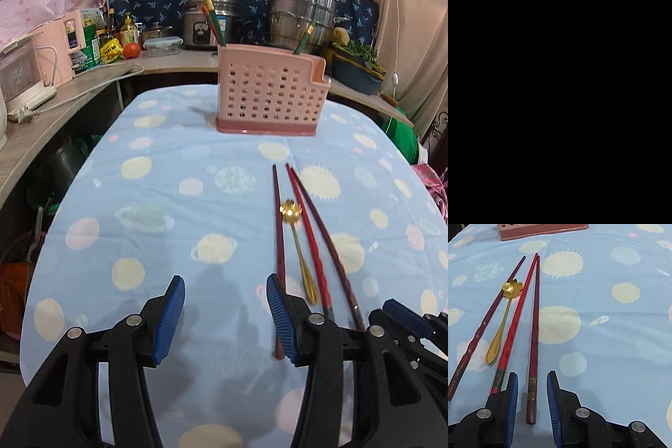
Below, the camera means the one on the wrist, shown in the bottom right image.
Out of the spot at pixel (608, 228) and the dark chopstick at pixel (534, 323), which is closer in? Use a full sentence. Of the spot at pixel (608, 228) and the dark chopstick at pixel (534, 323), the shallower in depth is the dark chopstick at pixel (534, 323).
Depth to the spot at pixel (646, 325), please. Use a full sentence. From the viewpoint of this photo, the spot at pixel (646, 325) is 0.178 metres away.
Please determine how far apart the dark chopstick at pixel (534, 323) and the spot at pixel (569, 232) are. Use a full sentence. The distance of the dark chopstick at pixel (534, 323) from the spot at pixel (569, 232) is about 0.223 metres.
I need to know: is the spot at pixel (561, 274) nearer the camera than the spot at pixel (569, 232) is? yes
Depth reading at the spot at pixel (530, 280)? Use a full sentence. The spot at pixel (530, 280) appears at a camera distance of 0.241 metres.
